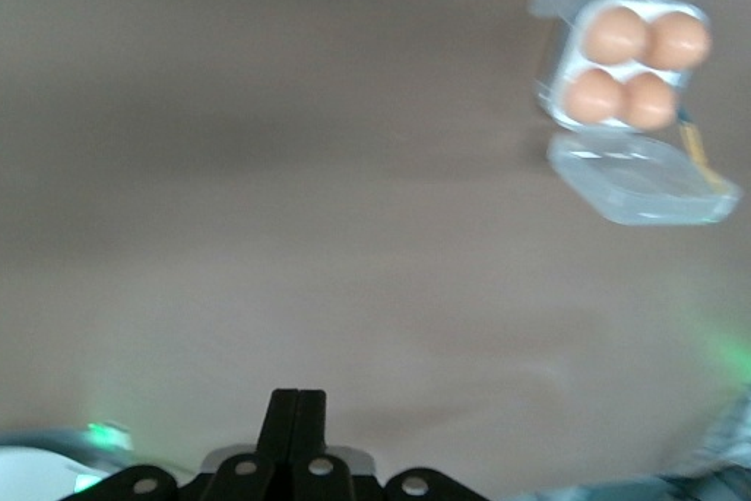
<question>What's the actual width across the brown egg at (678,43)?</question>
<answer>4.4 cm</answer>
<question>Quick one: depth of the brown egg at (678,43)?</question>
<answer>39.7 cm</answer>
